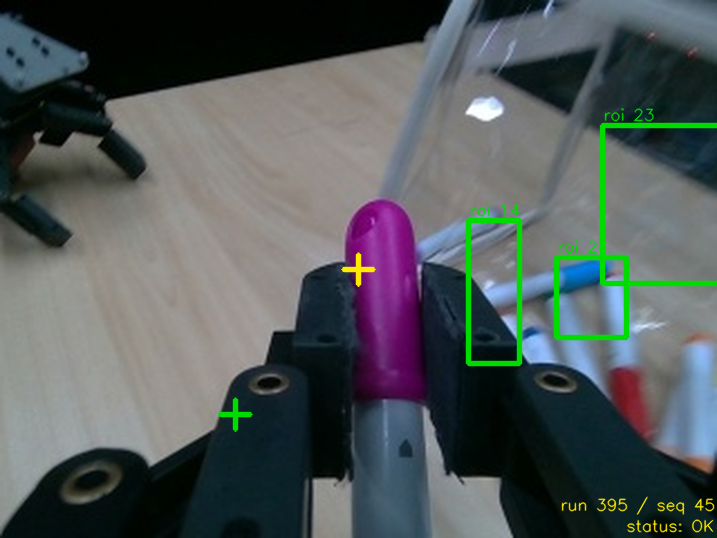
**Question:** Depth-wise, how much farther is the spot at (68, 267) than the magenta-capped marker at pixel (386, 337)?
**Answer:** approximately 237 millimetres

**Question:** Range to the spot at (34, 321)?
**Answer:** approximately 298 millimetres

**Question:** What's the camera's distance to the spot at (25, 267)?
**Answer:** approximately 330 millimetres

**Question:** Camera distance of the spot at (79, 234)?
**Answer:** approximately 359 millimetres

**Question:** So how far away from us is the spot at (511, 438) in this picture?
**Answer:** approximately 73 millimetres

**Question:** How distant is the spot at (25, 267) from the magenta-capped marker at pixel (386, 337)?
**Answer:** approximately 333 millimetres

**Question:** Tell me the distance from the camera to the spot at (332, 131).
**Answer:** approximately 500 millimetres

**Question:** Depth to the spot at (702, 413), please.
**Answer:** approximately 262 millimetres

